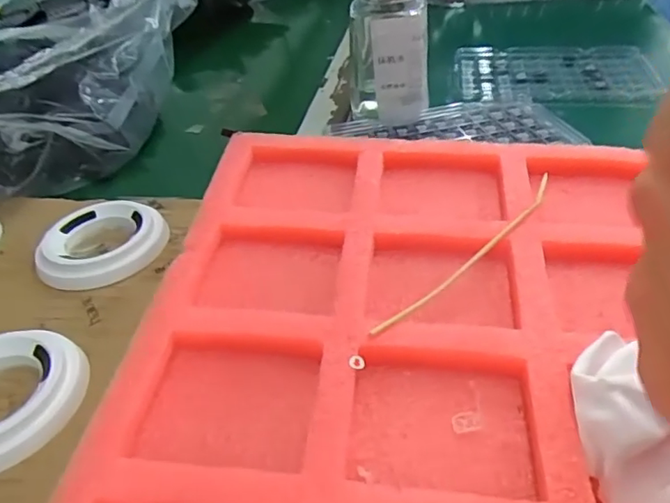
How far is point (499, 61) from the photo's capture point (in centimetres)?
50.9

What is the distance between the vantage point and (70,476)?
6.98 inches

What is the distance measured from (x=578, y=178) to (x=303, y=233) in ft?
0.52

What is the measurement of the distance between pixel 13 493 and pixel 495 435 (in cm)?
17.8

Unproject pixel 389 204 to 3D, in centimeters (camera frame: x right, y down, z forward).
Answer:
(2.9, -2.5, 28.4)

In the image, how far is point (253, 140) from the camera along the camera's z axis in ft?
1.06

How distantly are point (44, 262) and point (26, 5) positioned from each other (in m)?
0.51

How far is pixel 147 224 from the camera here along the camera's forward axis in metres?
0.31

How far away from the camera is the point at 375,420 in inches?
8.03

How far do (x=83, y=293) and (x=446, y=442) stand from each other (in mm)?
199

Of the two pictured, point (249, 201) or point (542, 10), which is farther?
point (542, 10)

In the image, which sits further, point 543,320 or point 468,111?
point 468,111

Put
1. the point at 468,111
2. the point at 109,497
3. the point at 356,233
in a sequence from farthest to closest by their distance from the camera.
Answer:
the point at 468,111, the point at 356,233, the point at 109,497

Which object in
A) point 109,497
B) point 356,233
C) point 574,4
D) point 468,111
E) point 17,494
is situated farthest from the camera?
point 574,4

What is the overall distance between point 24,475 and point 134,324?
0.267 feet

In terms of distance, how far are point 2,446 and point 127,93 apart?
0.26 metres

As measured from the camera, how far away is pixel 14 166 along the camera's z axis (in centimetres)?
36.3

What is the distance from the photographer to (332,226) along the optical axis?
269 millimetres

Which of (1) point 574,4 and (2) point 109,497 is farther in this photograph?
(1) point 574,4

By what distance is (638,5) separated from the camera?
26.58 inches

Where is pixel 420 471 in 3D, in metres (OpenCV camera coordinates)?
(0.029, 0.076, 0.186)

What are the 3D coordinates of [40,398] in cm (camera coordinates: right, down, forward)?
(-12.0, 6.0, 22.1)

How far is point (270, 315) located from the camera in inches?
9.05
